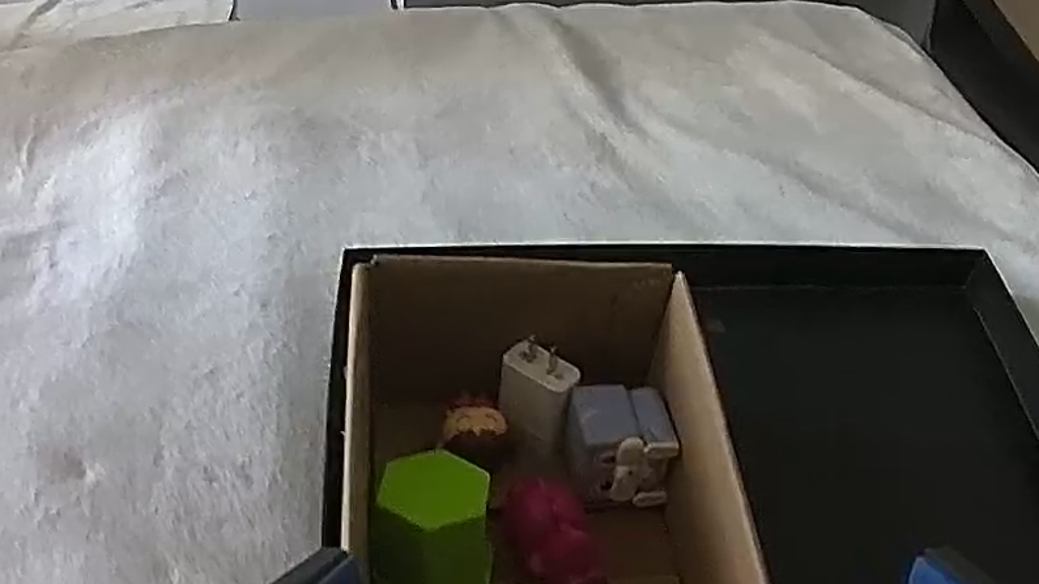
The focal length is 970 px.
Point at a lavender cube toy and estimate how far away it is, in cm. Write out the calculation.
Pixel: (621, 440)
Endpoints: (622, 384), (622, 504)
Size in the image = 504 - 384 = 120 px
Physical size: about 5.5 cm
Distance = focal length * physical size / size in the image = 970 * 5.5 / 120 = 44.5 cm
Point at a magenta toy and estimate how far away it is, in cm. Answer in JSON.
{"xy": [549, 532], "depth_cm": 40.2}
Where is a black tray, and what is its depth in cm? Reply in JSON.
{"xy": [886, 401], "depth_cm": 53.4}
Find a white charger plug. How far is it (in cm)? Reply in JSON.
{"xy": [536, 388], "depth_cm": 44.2}
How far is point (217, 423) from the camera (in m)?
0.456
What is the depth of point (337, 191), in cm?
62.8
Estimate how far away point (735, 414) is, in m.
0.512
